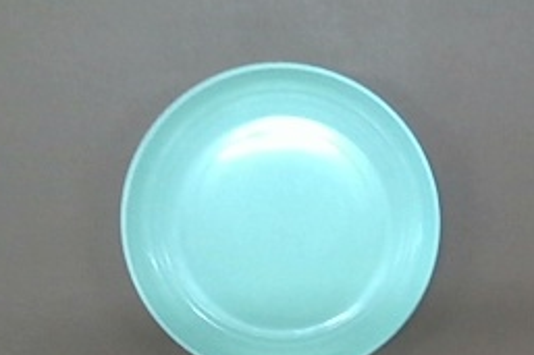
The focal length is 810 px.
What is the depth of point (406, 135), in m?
0.494
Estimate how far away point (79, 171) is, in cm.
51.9
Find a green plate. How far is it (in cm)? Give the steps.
Pixel: (281, 223)
Edges: (121, 222), (439, 222)
Size in pixels = 439 - 121 = 318 px
Actual size: about 19.9 cm
Depth = focal length * actual size / size in pixels = 810 * 19.9 / 318 = 50.7 cm
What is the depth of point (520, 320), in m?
0.536
